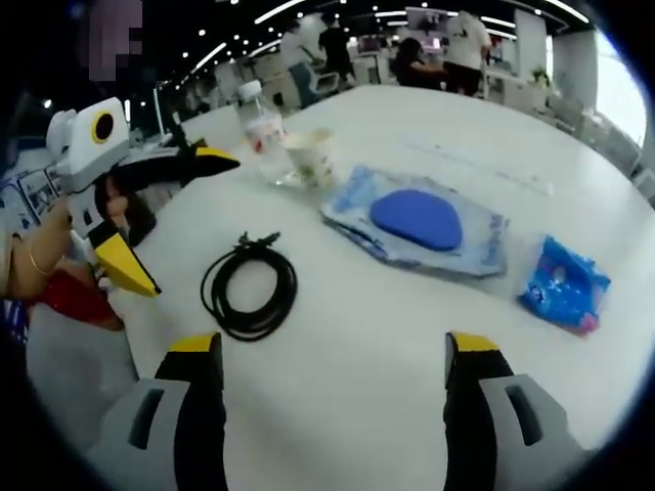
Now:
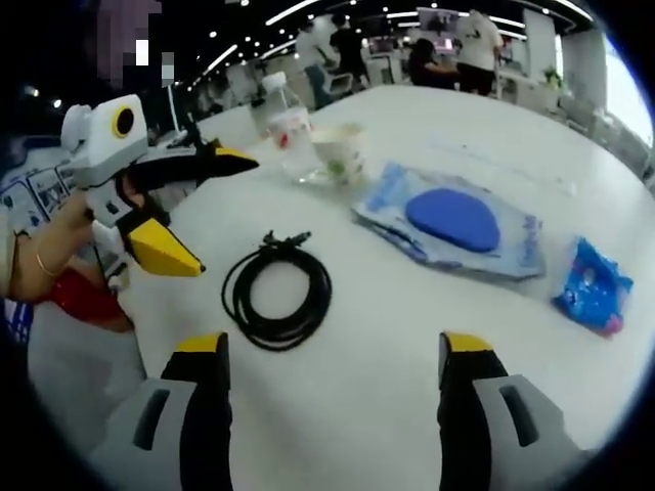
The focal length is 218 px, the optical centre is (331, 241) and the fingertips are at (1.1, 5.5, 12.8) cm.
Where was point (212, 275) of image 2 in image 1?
[192, 274]
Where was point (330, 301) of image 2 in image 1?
[296, 296]
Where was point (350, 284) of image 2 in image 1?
[317, 282]
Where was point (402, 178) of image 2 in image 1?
[369, 180]
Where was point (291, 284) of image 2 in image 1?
[263, 281]
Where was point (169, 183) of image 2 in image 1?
[154, 184]
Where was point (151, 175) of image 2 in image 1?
[135, 177]
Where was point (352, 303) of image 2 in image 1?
[319, 299]
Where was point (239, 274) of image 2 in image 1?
[217, 273]
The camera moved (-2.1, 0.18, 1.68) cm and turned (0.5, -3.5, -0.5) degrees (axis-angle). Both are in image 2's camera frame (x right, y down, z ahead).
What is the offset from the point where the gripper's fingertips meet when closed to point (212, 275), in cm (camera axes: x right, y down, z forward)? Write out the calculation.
Match in image 1: (192, 274)
Lens distortion: too large to triangulate
Depth by eye ≈ 24.9 cm
Right of the camera ≈ -15.5 cm
Down from the camera ≈ 4.4 cm
Offset = (right, down, depth) - fingertips = (-15.5, 4.4, 24.9) - (1.1, 5.5, 12.8) = (-16.6, -1.1, 12.1) cm
Would the fingertips close on that exact spot? no
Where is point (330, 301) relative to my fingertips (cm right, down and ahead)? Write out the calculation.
Match in image 1: (296, 296)
Lens distortion: too large to triangulate
Depth by eye ≈ 18.9 cm
Right of the camera ≈ -0.1 cm
Down from the camera ≈ 5.4 cm
Offset = (right, down, depth) - fingertips = (-0.1, 5.4, 18.9) - (1.1, 5.5, 12.8) = (-1.2, -0.1, 6.1) cm
Would the fingertips close on that exact spot? no
